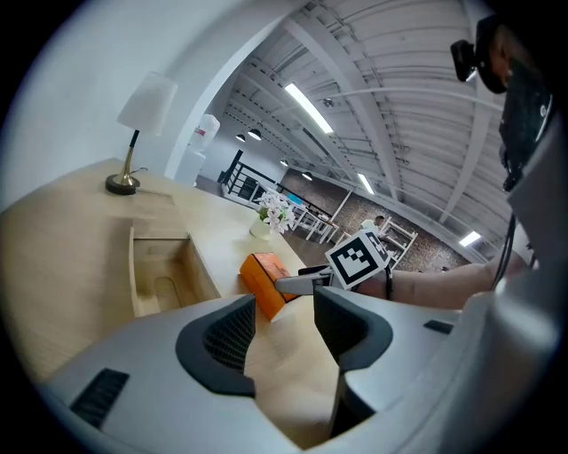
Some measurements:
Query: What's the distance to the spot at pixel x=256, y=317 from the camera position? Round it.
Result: 25 cm
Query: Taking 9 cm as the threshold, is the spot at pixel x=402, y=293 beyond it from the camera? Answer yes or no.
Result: yes
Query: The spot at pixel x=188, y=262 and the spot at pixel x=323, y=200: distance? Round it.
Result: 507 cm
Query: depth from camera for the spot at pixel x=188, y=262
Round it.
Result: 23 cm
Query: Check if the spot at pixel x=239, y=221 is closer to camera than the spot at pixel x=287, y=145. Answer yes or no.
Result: yes
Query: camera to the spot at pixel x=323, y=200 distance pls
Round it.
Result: 492 cm
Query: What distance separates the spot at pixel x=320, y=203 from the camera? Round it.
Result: 494 cm
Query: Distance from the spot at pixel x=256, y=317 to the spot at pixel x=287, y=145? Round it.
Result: 570 cm
